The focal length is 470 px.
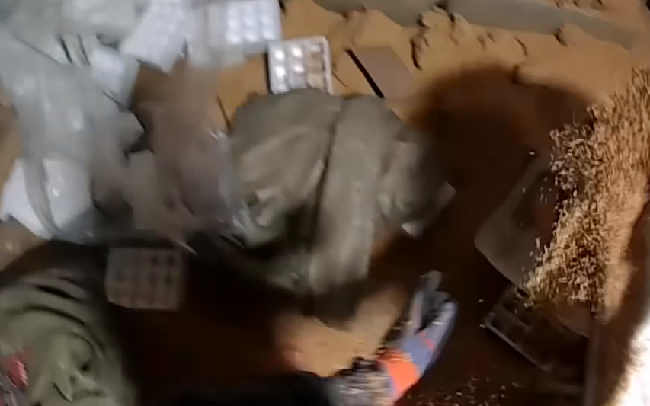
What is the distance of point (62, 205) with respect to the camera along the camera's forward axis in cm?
115.6

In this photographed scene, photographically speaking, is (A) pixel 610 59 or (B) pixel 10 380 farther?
(A) pixel 610 59

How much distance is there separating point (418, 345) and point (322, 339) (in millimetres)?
807

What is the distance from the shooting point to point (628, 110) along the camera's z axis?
1.822ft

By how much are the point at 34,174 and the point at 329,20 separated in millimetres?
1078

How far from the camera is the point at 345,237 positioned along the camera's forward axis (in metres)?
1.145

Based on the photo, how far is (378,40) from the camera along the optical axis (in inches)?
55.62

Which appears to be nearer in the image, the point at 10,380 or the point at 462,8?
the point at 10,380

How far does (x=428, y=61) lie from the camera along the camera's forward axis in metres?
1.432

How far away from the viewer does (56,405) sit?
87.0cm

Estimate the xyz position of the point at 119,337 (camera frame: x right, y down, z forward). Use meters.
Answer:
(-0.441, 0.306, 0.929)

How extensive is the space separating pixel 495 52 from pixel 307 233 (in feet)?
2.826

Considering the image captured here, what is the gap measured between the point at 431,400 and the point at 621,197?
17.74 inches

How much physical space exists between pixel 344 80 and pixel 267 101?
0.265 metres

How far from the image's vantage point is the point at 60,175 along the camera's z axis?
115.6 centimetres

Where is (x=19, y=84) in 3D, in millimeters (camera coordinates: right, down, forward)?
(-922, -346, 1166)

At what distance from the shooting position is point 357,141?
1192mm

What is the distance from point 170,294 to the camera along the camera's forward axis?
4.300 feet

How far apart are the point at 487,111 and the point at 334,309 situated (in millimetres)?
830

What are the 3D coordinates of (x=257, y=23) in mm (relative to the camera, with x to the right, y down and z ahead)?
(-216, -591, 1453)
